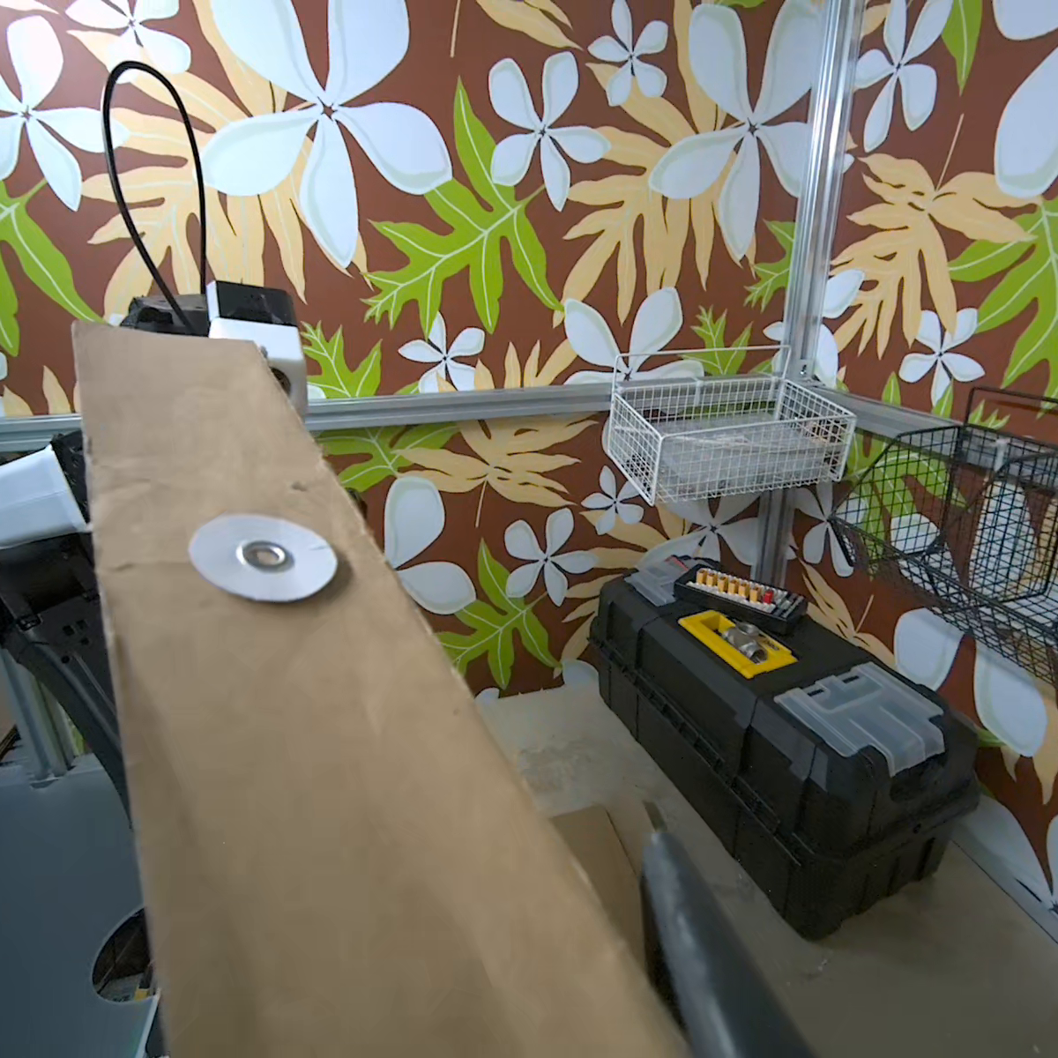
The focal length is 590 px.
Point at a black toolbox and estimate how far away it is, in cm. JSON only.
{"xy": [834, 831], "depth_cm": 49.1}
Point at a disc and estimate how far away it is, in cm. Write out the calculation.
Location: (258, 556)
Endpoints: (191, 540), (333, 575)
Span in the image = √((333 − 191)² + (575 − 540)²) = 146 px
Real span ≈ 2.6 cm
Distance = focal length × real span / span in the image = 590 × 2.6 / 146 = 10.5 cm
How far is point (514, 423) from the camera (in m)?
0.78
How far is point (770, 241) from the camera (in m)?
0.79
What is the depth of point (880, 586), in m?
0.76
